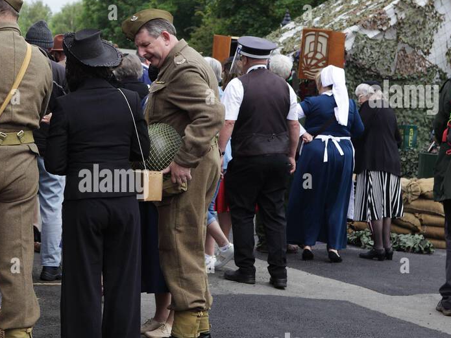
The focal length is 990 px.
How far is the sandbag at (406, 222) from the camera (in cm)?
1221.1
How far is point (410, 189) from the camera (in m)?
12.23
